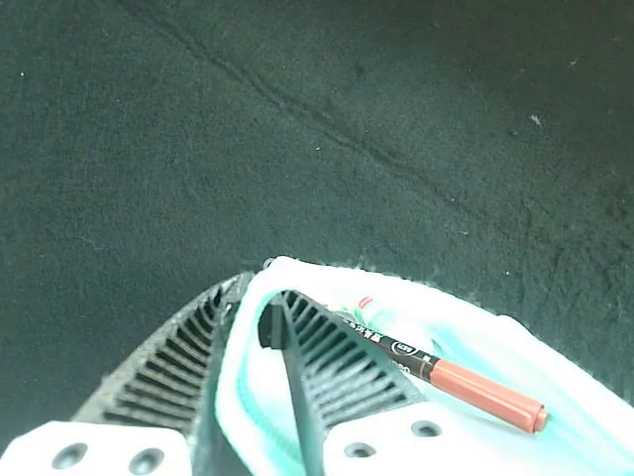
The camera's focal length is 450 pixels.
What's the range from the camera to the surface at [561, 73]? The camera is 21.4 centimeters from the surface at [561, 73].
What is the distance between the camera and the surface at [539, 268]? It's about 19.6 centimeters away.
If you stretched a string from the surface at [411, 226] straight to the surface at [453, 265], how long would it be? 2.4 centimeters or so.
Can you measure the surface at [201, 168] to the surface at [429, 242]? Roughly 10.4 centimeters.
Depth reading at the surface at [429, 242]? About 19.6 centimeters from the camera.
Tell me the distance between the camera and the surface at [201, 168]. Roughly 19.4 centimeters.
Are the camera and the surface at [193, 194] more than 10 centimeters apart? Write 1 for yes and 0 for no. 1
